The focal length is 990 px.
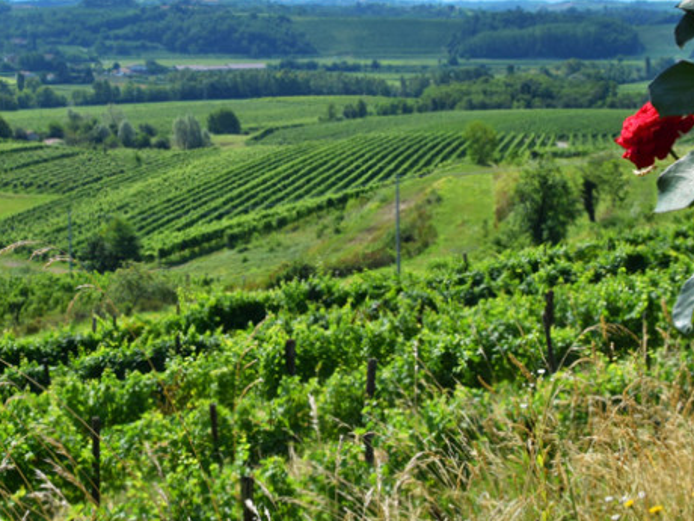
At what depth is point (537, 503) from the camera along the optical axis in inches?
80.5

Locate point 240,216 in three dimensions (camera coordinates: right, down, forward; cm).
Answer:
(-712, -298, 6582)

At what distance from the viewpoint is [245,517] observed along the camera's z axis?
115 inches

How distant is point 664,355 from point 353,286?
53.4 ft

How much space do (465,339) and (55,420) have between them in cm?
368

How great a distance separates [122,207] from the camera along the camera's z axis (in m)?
71.3

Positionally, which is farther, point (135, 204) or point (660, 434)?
point (135, 204)

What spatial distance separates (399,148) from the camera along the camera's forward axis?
78.6 m

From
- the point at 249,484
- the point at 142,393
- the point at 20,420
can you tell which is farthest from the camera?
the point at 142,393

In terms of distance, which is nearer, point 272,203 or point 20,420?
point 20,420

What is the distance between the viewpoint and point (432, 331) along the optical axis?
10351 millimetres

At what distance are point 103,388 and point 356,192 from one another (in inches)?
2225

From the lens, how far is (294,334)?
40.9 feet

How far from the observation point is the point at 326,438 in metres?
7.72

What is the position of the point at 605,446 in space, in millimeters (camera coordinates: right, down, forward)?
(680, 481, 2787)

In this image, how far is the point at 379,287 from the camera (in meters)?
20.2

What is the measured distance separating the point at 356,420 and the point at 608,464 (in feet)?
18.9

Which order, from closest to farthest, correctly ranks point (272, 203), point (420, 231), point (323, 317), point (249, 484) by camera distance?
point (249, 484) < point (323, 317) < point (420, 231) < point (272, 203)

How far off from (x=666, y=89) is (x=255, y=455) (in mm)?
6695

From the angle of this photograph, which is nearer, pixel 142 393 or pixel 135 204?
pixel 142 393

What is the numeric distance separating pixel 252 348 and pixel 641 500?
9.28 m

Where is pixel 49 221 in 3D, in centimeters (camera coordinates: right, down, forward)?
(-2131, -282, 6984)

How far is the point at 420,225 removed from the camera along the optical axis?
56498 mm
